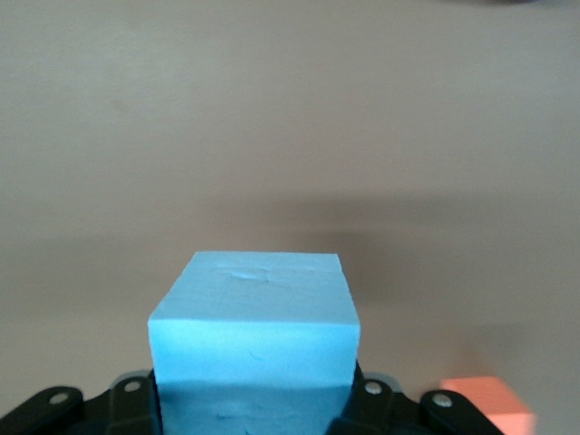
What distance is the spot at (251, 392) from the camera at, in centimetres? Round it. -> 11 cm
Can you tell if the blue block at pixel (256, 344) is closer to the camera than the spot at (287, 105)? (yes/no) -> yes
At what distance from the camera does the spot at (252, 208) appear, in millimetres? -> 356 mm
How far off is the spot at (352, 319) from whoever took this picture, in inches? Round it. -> 4 in
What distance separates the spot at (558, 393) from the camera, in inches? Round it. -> 17 in
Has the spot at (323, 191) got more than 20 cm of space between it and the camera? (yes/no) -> yes
